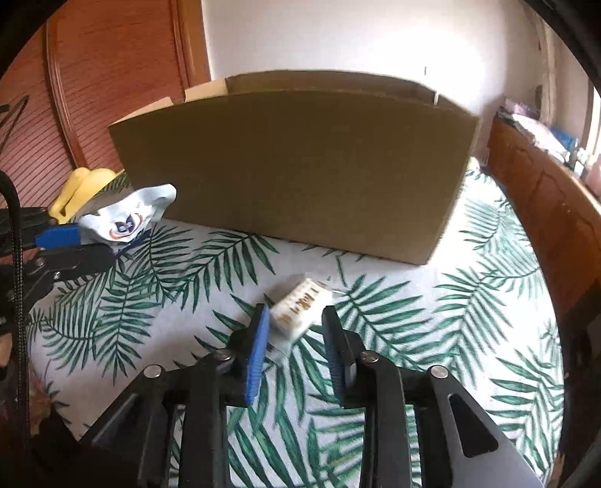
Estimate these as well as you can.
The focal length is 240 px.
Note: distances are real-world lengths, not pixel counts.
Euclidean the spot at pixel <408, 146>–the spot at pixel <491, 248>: 6.5 inches
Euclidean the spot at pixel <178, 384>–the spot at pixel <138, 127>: 7.7 inches
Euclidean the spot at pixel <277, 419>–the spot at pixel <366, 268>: 4.9 inches
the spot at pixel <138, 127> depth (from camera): 5.7 inches
